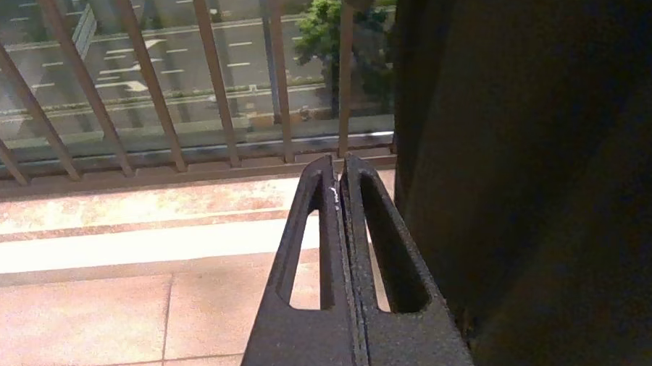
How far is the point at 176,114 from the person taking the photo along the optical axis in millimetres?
1026

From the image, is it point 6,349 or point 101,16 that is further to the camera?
point 6,349

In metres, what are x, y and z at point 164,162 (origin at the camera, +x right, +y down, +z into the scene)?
(-0.387, -0.050, 1.115)

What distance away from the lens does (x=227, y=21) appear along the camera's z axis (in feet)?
2.841

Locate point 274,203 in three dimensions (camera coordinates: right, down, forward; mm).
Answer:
(-118, 47, 1091)

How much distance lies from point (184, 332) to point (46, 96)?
0.631 metres

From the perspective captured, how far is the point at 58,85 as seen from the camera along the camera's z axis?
91.6cm

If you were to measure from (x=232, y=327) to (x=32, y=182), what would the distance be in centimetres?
58.9

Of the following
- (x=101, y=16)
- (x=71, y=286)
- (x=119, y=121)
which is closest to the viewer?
(x=101, y=16)

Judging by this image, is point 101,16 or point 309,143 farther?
point 309,143

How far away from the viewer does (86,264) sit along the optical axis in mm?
1209

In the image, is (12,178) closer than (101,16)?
No

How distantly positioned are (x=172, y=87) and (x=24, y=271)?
678 millimetres

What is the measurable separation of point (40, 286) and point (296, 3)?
1026 mm

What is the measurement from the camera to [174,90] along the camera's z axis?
97.2 cm

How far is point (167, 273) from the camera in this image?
1.268 meters

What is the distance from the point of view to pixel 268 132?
1.101m

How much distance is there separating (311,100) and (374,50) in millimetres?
174

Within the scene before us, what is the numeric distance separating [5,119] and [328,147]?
0.708 meters

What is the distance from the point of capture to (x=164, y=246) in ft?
3.963

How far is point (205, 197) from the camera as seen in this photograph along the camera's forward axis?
3.608 feet

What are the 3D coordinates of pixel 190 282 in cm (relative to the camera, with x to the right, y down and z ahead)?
(-36.4, 26.8, 125.3)

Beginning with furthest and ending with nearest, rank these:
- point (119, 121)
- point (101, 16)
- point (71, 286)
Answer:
1. point (71, 286)
2. point (119, 121)
3. point (101, 16)
